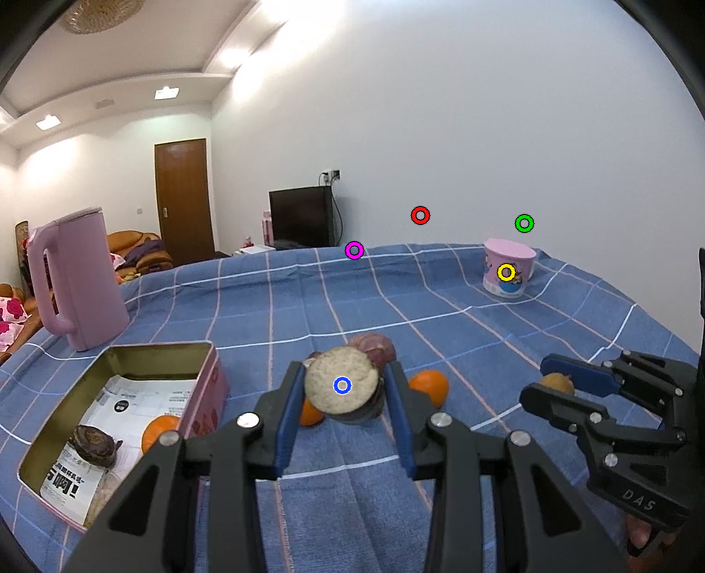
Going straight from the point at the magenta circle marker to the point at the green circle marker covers 0.866 metres.
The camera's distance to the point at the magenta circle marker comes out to 0.485 metres.
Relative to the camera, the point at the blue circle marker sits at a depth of 0.109 metres.
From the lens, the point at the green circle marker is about 0.901 metres away.
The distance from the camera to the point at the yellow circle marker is 0.403 metres.
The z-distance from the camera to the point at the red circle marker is 1.313 metres.
